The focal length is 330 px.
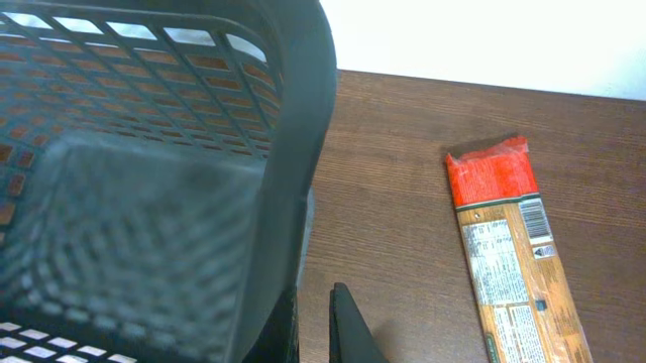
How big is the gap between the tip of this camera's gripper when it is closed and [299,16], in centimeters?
9.9

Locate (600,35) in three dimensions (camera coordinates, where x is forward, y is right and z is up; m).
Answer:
(0.287, 0.247, 0.128)

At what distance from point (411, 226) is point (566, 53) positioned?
0.756 ft

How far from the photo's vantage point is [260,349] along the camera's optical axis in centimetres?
6.0

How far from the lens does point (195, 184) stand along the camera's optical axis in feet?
1.259

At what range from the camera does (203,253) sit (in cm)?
36.5

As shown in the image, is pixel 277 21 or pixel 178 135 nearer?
pixel 277 21

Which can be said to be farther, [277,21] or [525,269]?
[525,269]

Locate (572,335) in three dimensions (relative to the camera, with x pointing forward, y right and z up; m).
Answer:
(0.304, 0.237, -0.145)

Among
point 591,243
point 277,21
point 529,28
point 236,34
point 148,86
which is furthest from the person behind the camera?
point 591,243

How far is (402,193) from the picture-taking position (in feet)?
1.248

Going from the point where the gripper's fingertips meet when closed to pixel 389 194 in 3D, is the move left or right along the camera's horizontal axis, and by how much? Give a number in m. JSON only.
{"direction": "right", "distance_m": 0.080}

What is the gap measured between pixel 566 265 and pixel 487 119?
0.588 feet

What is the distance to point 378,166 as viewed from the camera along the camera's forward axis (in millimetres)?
391

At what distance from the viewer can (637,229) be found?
13.41 inches

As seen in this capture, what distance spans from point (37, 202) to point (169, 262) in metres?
0.198

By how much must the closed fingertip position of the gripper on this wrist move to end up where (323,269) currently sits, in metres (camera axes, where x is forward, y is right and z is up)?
(0.278, 0.004, -0.066)

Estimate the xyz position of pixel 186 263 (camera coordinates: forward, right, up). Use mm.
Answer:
(365, -150, -93)

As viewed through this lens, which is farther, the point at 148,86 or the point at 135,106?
the point at 135,106

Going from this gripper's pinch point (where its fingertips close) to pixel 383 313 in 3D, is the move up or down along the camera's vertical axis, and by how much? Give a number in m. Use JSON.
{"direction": "down", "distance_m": 0.109}

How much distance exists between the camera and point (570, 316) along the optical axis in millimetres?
309

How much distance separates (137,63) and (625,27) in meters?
0.389

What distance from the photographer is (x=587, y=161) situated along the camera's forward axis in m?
0.362

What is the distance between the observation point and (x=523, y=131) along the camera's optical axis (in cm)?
37.8

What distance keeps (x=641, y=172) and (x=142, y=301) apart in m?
0.565

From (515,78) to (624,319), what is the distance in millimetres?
273

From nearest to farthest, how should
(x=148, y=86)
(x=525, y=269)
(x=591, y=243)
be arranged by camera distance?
(x=148, y=86) → (x=525, y=269) → (x=591, y=243)
